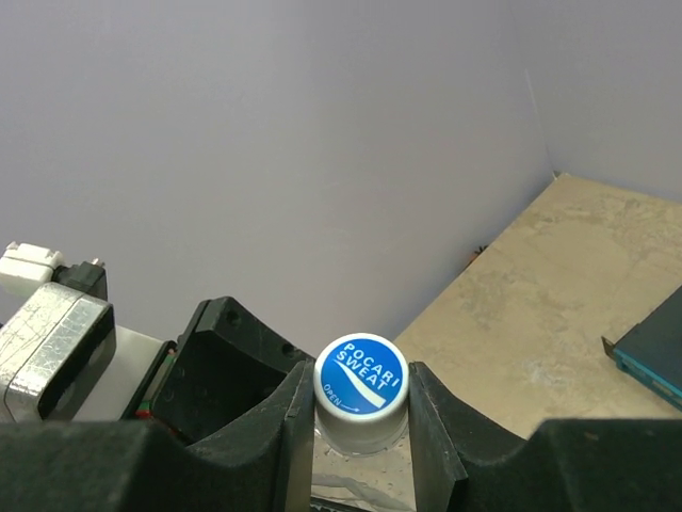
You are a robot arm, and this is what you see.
Measured from the camera, the spot at (249,172) sits behind the spot at (57,56) by 12.7 cm.
Measured in 3D, the distance from the spot at (10,270) to the spot at (587,388) is 58.8 cm.
Relative to the camera, the spot at (112,354) sits at a depth of 18.9 cm.
Going straight from the spot at (112,354) to the spot at (57,56) covers 40.3 cm.
Depth-wise, of the spot at (587,388) and the spot at (10,270), the nearer is the spot at (10,270).
The distance from the spot at (249,172) to the spot at (373,120) is 18.6 cm.
The distance from the camera to the spot at (373,120) is 63.9 cm.
Along the camera's viewing axis, the spot at (670,98) is 56.5 cm out.
